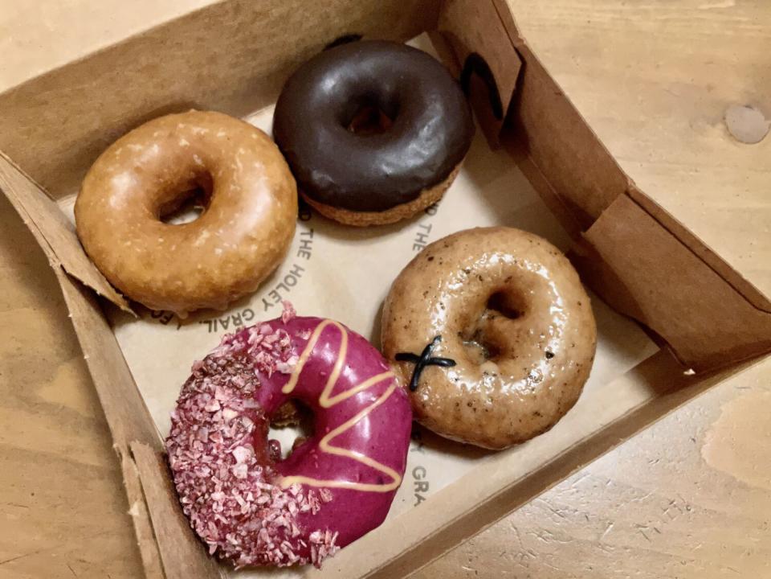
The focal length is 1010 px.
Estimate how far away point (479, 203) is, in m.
0.430
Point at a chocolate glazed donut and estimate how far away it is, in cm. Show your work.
Position in the image: (382, 151)
Opposite edges: (273, 130), (472, 130)
Apparent size = 472 − 273 = 199 px
Physical size ≈ 7.8 cm
Distance from the camera = focal length × physical size / apparent size = 1010 × 7.8 / 199 = 39.6 cm
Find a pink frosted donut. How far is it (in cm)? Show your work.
Position in the image: (316, 470)
Opposite edges: (219, 555), (354, 333)
Apparent size = √((354 − 219)² + (555 − 333)²) = 260 px
Physical size ≈ 9.1 cm
Distance from the camera = focal length × physical size / apparent size = 1010 × 9.1 / 260 = 35.4 cm
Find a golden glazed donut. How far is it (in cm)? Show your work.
Position in the image: (203, 240)
Opposite edges: (79, 237), (295, 186)
Apparent size = √((295 − 79)² + (237 − 186)²) = 222 px
Physical size ≈ 8.3 cm
Distance from the camera = focal length × physical size / apparent size = 1010 × 8.3 / 222 = 37.8 cm
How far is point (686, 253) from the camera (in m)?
0.349
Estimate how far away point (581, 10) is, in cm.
39.4
